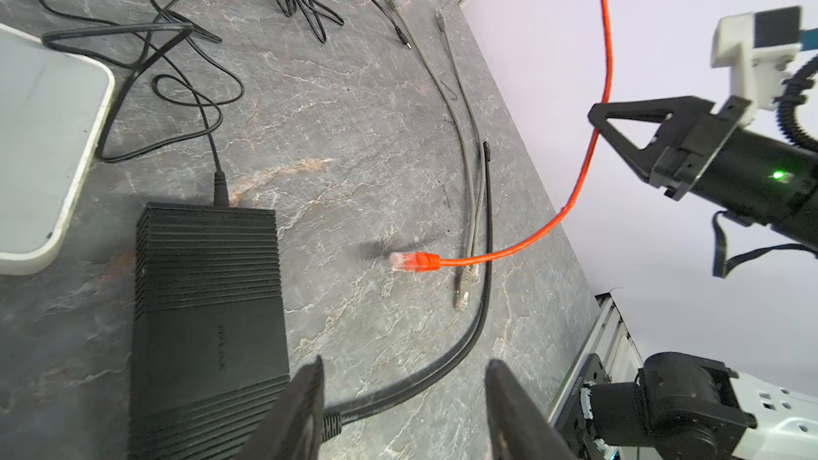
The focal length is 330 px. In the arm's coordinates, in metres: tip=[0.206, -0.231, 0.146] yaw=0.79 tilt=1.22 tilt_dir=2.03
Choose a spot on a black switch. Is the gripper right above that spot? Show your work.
Black switch: pixel (206, 312)
Where the gripper would land: (244, 413)
Gap right in the picture ≈ -0.030 m
Gap up in the picture ≈ 0.039 m
Picture right, in the arm's axes = (cos(yaw), sin(yaw)) = (cos(0.79), sin(0.79)) = (0.704, 0.710)
Picture up, in the arm's axes = (-sin(yaw), cos(yaw)) = (-0.710, 0.704)
Move = gap right × picture right + gap up × picture up = -0.030 × (0.704, 0.710) + 0.039 × (-0.710, 0.704) = (-0.049, 0.006) m
Goal = tip + move = (0.206, -0.231) + (-0.049, 0.006) = (0.157, -0.225) m
Length of the move = √((-0.049)² + 0.006²) = 0.049 m
Lined up (within 0.02 m)? 0.049 ≥ 0.02, so no
